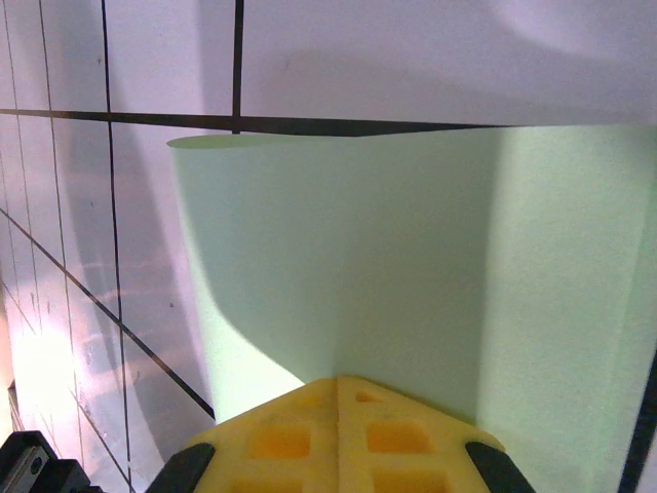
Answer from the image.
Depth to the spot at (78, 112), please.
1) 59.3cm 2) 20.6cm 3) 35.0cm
2) 20.6cm
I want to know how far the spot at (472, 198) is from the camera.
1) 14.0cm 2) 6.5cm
2) 6.5cm
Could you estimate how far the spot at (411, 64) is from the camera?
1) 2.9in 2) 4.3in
1) 2.9in
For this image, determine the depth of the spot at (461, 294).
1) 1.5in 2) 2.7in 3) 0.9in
2) 2.7in
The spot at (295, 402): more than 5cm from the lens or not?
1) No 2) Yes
2) Yes
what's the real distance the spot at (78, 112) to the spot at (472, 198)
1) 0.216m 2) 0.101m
1) 0.216m
